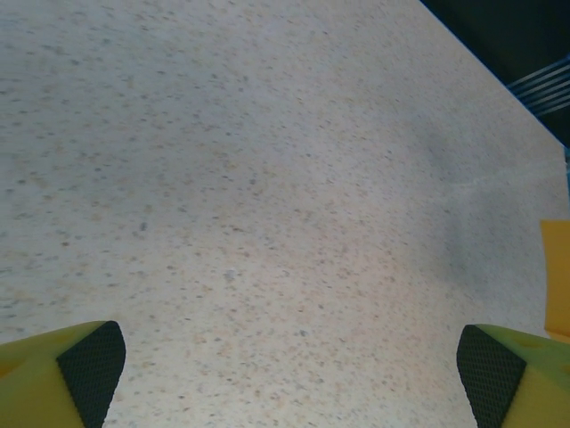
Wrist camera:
Please report the distance between the lens and the spot at (34, 183).
a: 182 mm
b: 292 mm
a
closest to cam between the spot at (534, 182) and the spot at (290, 234)?
a: the spot at (290, 234)
b: the spot at (534, 182)
a
Between the spot at (290, 234) and the spot at (231, 295), how far is it?
a: 15 mm
b: 68 mm
c: 31 mm
b
Can you tell how far the spot at (389, 368) is from the camera?
a: 301 mm
b: 201 mm
a
Distance between the spot at (175, 82) and the spot at (389, 368) please
a: 169 mm
b: 288 mm
b
How much distance separates the camera from the spot at (146, 18)?
a: 143 mm
b: 87 mm
c: 390 mm
d: 236 mm
d
Give the depth of the spot at (175, 82) relative to the camera.
a: 61 mm
b: 96 mm
c: 239 mm
d: 152 mm
c
Report the point-to-point distance between the spot at (34, 183) and the spot at (146, 18).
a: 216 mm
b: 344 mm
c: 549 mm
d: 135 mm
d
